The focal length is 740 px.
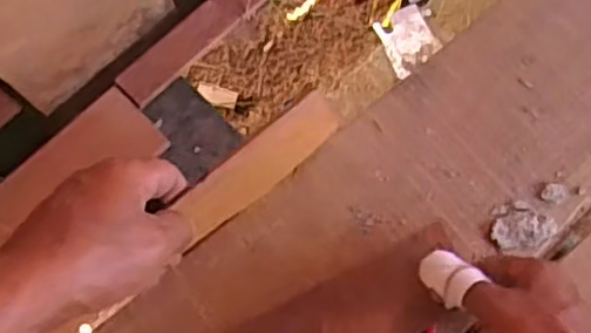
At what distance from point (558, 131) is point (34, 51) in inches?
15.81

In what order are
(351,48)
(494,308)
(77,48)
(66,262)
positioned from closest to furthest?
(66,262), (494,308), (77,48), (351,48)

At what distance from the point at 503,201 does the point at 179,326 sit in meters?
0.265

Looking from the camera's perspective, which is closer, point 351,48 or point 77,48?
point 77,48

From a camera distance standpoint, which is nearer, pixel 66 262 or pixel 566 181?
pixel 66 262

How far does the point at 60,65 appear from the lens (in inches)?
22.00

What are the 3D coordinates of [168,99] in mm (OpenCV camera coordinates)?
(-103, -55, 608)

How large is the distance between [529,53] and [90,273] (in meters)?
0.397

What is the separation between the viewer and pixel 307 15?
1.558 meters

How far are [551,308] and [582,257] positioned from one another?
0.141 meters

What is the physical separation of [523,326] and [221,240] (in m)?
0.243

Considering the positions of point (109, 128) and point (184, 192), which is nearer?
point (184, 192)

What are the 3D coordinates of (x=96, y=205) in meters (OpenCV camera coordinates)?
(-0.104, 0.020, 0.395)

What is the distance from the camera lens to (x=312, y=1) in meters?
1.564

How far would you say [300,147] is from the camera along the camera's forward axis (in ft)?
1.568

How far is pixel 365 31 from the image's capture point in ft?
5.107

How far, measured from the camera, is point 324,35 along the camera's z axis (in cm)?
155.6

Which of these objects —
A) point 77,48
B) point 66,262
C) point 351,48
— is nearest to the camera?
point 66,262

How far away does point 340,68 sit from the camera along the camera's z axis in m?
1.536

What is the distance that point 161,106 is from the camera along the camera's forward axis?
1.992 ft

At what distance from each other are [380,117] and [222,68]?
98.6cm

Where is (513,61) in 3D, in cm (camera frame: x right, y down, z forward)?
(17.8, -8.6, 59.7)

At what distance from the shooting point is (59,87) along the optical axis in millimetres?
583
